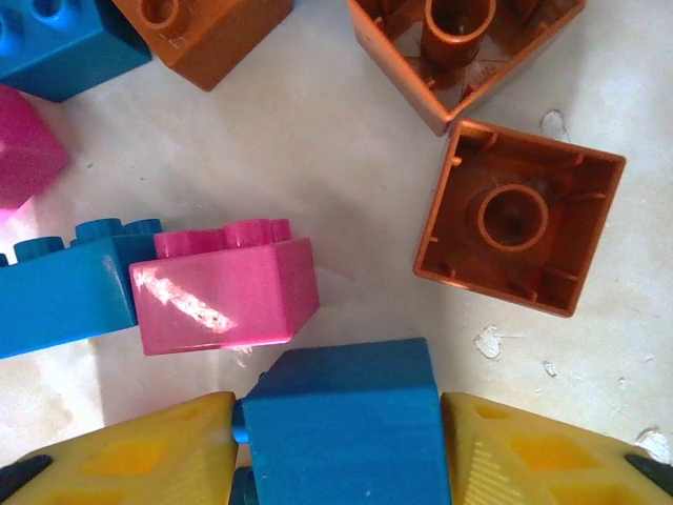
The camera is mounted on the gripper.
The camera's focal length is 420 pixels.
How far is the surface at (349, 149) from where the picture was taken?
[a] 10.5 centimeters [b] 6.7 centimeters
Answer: [a] 10.5 centimeters
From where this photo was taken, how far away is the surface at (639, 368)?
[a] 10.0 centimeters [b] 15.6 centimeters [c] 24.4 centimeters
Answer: [a] 10.0 centimeters
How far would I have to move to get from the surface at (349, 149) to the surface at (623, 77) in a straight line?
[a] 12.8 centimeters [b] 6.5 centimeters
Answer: [b] 6.5 centimeters
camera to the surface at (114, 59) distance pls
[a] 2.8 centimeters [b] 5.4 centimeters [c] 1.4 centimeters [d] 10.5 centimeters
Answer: [d] 10.5 centimeters
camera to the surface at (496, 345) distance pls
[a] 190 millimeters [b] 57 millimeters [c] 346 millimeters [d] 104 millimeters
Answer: [d] 104 millimeters
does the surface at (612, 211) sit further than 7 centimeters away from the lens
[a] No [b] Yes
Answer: [b] Yes
